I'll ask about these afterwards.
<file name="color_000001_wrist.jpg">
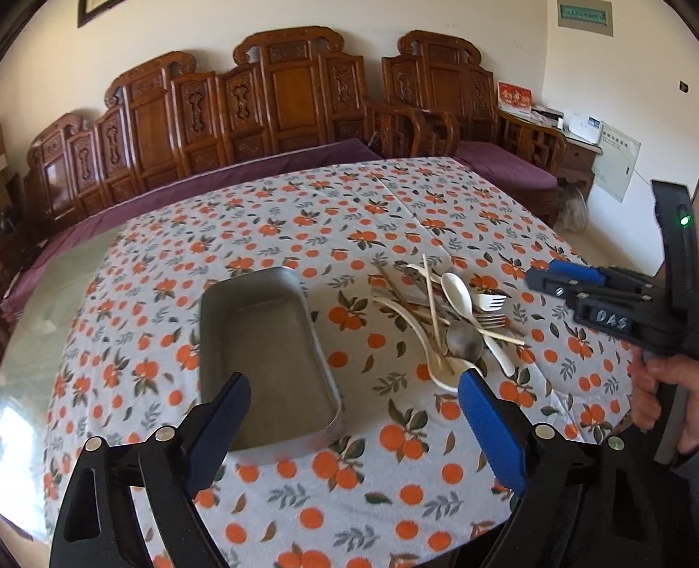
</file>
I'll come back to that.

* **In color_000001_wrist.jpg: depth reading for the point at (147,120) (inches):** 37.5
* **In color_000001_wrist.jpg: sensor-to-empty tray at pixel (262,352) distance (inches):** 12.4
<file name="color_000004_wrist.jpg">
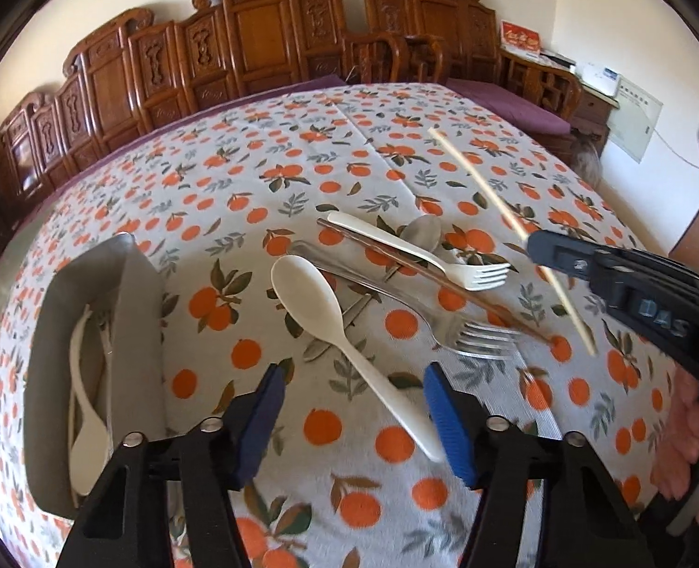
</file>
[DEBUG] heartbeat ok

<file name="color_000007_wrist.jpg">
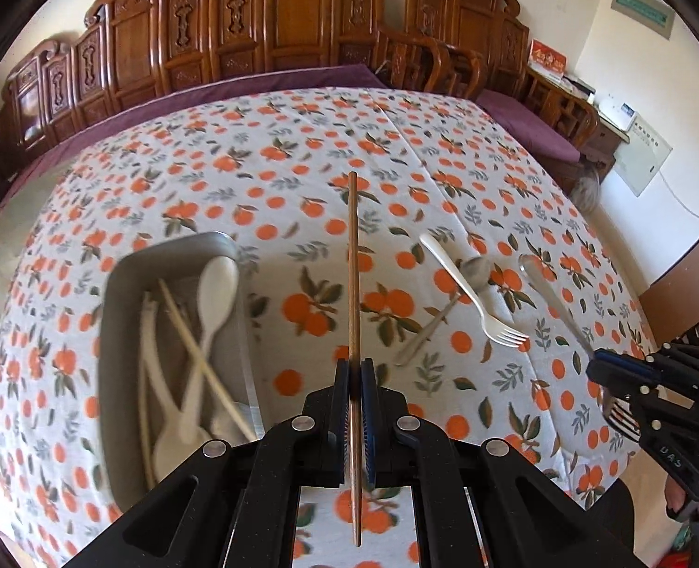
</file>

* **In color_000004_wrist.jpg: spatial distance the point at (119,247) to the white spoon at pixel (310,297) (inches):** 6.8
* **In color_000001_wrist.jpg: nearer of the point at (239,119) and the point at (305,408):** point at (305,408)
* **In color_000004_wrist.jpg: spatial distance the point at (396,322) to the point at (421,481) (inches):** 3.9
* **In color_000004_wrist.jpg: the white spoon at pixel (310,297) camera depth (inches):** 7.0
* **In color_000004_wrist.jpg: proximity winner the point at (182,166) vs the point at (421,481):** point at (421,481)
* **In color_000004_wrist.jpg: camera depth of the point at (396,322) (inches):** 7.1
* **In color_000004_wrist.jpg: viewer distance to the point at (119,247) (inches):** 7.1
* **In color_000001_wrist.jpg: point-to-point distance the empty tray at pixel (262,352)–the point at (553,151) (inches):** 59.8
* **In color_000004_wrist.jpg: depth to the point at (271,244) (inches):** 9.0
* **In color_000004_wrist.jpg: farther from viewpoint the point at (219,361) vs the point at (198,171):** point at (198,171)
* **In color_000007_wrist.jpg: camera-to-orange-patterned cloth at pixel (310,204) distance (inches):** 12.1
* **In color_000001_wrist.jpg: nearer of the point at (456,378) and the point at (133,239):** point at (456,378)
